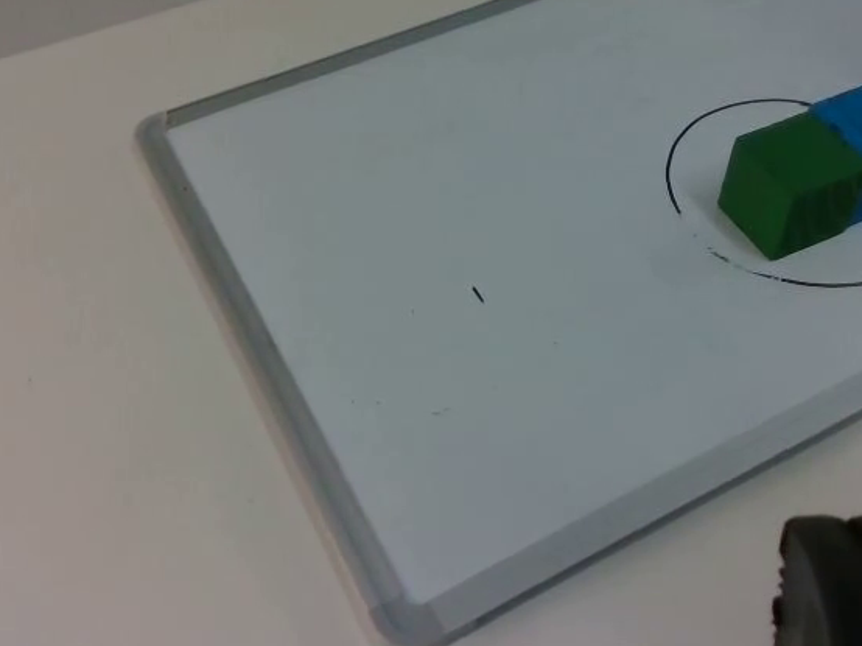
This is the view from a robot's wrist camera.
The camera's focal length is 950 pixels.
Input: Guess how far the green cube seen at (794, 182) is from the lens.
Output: It's 481 millimeters away.
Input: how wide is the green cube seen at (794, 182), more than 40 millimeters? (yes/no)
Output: Yes
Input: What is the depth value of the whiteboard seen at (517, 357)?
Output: It's about 481 millimeters away.
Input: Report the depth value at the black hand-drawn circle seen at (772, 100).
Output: Roughly 604 millimeters from the viewpoint.
